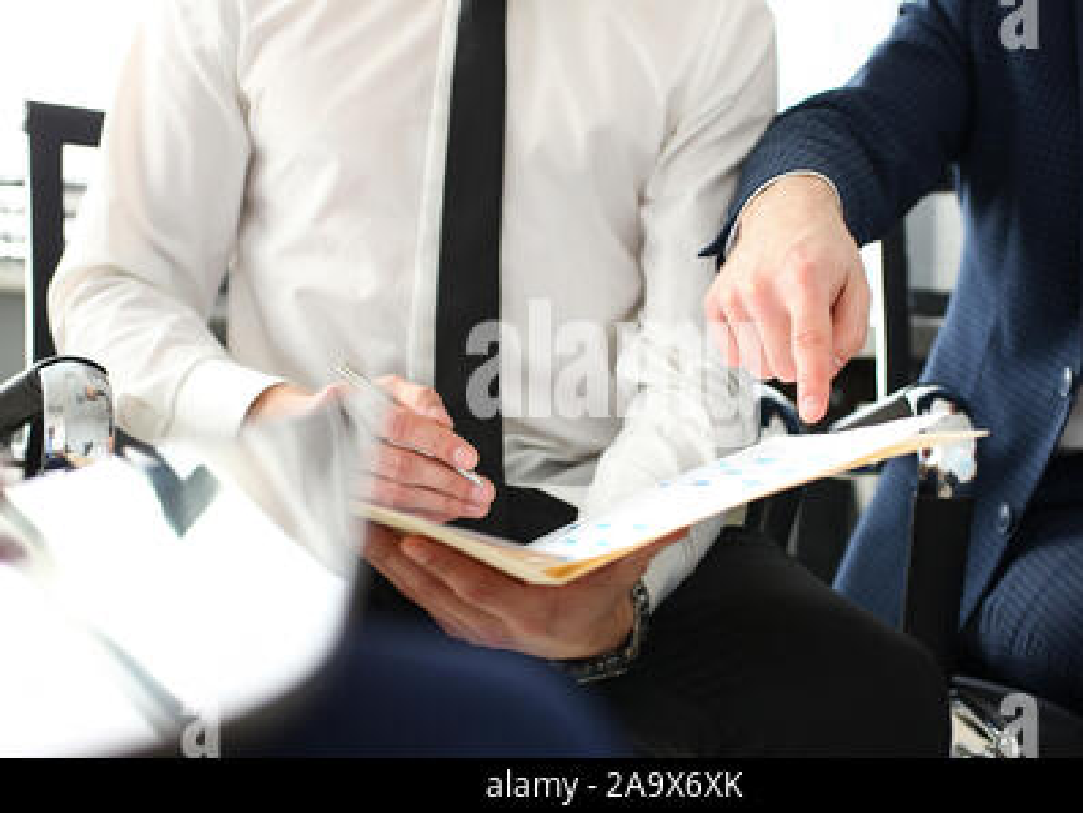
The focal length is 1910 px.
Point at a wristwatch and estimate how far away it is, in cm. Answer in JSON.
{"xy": [617, 656], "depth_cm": 112.2}
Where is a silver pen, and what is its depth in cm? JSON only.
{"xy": [394, 402], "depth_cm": 101.2}
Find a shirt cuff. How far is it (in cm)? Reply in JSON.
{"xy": [767, 186], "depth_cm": 118.6}
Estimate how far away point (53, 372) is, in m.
1.071
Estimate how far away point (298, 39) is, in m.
1.266
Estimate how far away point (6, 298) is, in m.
1.460
